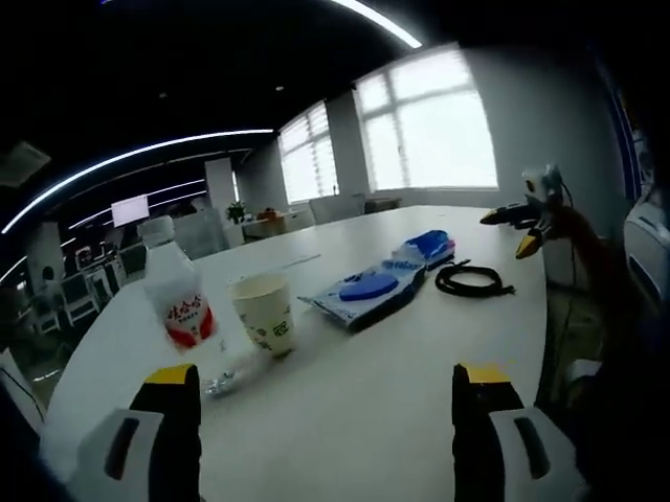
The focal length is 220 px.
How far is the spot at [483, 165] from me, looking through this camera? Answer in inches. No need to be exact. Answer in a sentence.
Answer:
The camera sees the spot at [483, 165] at a depth of 69 inches.
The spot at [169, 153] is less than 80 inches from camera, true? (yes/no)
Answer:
No
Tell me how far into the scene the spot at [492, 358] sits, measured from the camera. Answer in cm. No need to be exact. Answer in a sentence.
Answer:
From the lens, the spot at [492, 358] is about 17 centimetres away.
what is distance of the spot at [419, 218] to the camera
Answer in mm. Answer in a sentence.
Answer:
The distance from the camera to the spot at [419, 218] is 1143 millimetres.
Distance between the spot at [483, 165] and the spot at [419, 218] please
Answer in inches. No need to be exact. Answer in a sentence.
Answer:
Going straight from the spot at [483, 165] to the spot at [419, 218] covers 57 inches.
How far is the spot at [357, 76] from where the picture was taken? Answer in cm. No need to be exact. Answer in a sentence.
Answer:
The estimated depth of the spot at [357, 76] from the camera is 233 centimetres.
